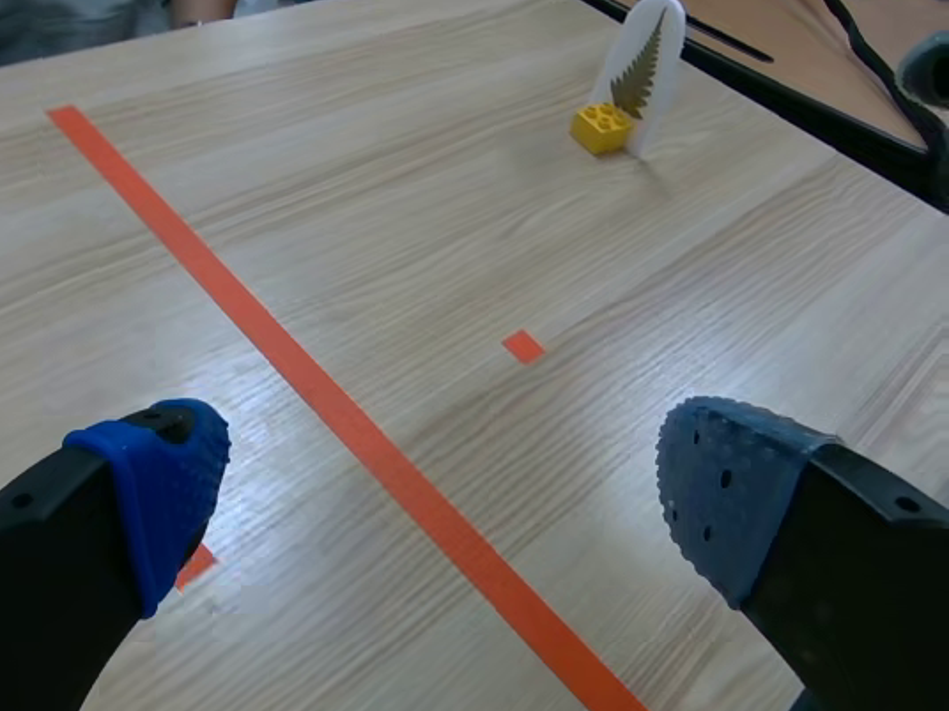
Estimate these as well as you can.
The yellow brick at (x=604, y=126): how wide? approximately 4.4 centimetres
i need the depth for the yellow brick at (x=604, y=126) approximately 52.0 centimetres
